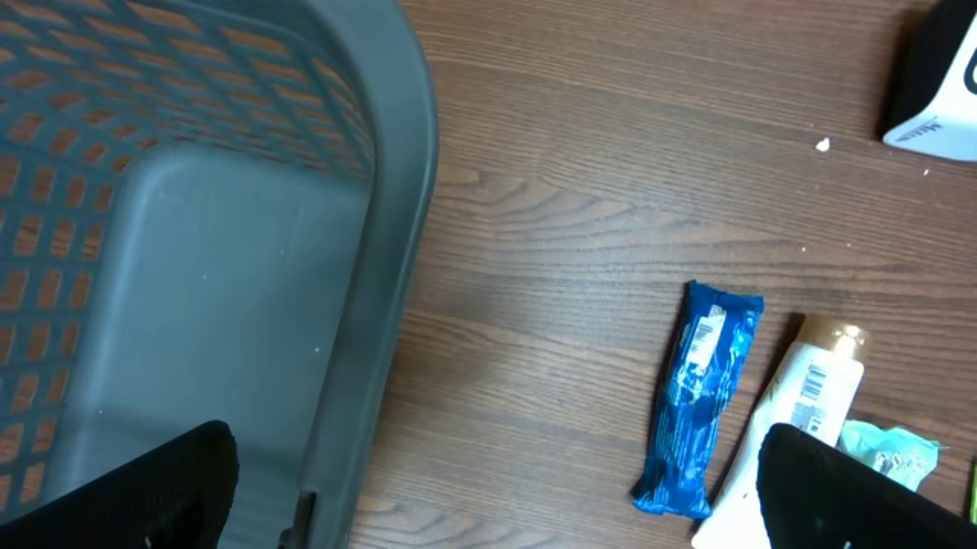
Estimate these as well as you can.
Project the fingertip-to-tube located at (809, 395) vector onto the approach axis: how long is it?
=> about 22.3 centimetres
Project the fingertip-to-blue packet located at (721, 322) vector onto the approach axis: how long is it?
=> about 25.9 centimetres
Looking at the image, is the tube located at (809, 395) situated on the gripper's left or right?
=> right
The blue packet: left or right of the hand?
=> right
